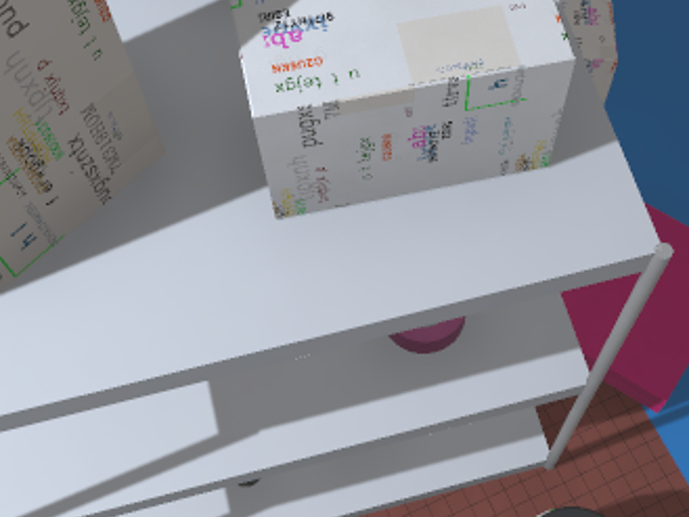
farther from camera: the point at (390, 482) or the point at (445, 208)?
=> the point at (390, 482)
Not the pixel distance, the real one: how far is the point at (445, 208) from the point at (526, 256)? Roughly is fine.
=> 0.04 meters
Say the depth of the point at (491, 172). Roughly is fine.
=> 0.44 meters
